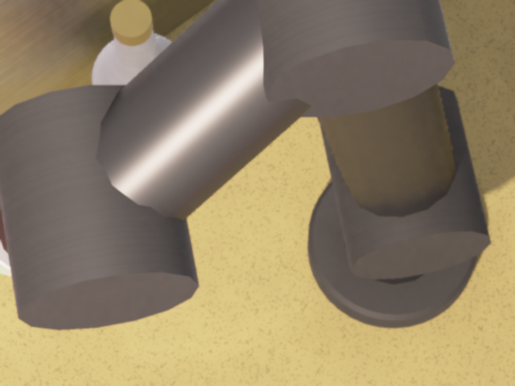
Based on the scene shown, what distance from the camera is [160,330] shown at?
5.447 feet

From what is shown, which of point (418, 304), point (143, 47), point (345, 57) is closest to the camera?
point (345, 57)

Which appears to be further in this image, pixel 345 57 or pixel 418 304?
pixel 418 304

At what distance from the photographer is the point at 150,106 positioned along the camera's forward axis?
1.14 m

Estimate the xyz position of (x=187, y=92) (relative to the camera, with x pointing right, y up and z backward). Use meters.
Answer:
(-0.040, 0.058, -1.129)

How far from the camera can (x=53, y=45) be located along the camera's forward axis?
1594 mm

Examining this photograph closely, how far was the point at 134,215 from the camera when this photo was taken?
1.15 meters

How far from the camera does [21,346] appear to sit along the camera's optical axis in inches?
65.21

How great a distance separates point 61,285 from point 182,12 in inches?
24.89

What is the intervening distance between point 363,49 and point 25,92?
24.06 inches

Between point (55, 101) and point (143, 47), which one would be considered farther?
point (143, 47)

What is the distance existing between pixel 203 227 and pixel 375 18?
637 millimetres

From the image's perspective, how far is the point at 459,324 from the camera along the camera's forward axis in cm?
166.1

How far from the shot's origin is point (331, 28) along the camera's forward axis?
107.4 centimetres

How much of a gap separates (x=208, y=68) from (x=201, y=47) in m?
0.01

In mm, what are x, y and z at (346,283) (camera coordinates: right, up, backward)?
(74, -75, -1636)

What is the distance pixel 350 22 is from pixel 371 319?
0.60m

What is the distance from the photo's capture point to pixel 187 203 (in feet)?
3.81

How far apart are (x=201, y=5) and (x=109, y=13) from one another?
0.14m

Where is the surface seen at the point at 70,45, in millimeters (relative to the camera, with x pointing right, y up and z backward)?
(-154, 122, -1617)

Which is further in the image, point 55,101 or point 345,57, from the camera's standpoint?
point 55,101

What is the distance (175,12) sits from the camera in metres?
1.71

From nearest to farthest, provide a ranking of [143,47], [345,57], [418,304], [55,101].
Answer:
[345,57]
[55,101]
[143,47]
[418,304]
